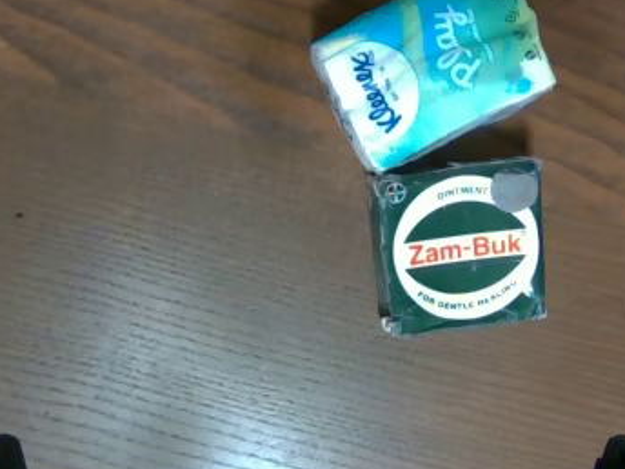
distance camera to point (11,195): 24 centimeters.
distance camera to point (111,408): 25 centimeters.
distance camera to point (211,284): 25 centimeters.
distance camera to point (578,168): 25 centimeters.
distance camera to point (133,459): 25 centimeters.
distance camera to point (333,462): 26 centimeters.
